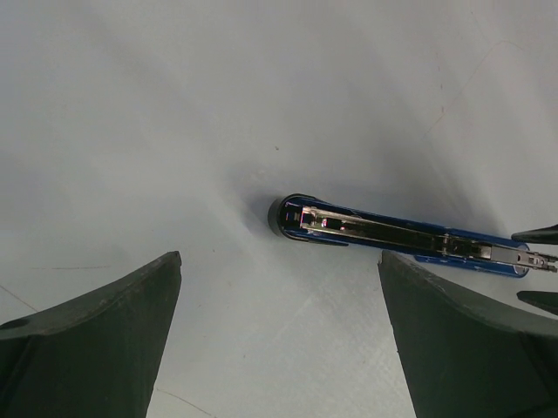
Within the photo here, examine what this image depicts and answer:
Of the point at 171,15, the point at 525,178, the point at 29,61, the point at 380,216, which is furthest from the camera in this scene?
the point at 525,178

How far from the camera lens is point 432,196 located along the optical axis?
0.932ft

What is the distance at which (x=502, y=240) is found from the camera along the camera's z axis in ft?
0.993

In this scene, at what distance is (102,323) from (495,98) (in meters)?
0.369

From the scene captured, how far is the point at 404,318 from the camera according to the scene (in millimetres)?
119

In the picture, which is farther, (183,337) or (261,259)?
(261,259)

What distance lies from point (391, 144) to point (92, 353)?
239mm

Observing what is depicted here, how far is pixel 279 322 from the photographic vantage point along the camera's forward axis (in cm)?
22.3

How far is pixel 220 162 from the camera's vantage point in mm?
204

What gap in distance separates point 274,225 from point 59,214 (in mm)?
113

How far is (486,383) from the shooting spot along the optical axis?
73 millimetres

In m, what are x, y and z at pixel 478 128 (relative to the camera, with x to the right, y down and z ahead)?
(0.180, -0.076, 0.310)

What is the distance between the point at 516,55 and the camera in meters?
0.336

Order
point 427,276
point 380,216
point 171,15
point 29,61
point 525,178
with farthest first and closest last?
point 525,178
point 380,216
point 171,15
point 29,61
point 427,276

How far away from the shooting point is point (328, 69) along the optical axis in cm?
23.7

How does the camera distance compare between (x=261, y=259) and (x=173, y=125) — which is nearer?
(x=173, y=125)

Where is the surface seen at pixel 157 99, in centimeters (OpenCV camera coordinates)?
(-6.9, -6.2, 18.8)

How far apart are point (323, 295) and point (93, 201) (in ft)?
0.506

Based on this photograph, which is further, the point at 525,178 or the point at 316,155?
the point at 525,178

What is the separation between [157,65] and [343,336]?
214 millimetres

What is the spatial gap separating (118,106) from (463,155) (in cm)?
27.6

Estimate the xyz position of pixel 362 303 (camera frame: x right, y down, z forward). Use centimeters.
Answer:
(6.0, 6.8, 25.3)

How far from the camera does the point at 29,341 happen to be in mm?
63
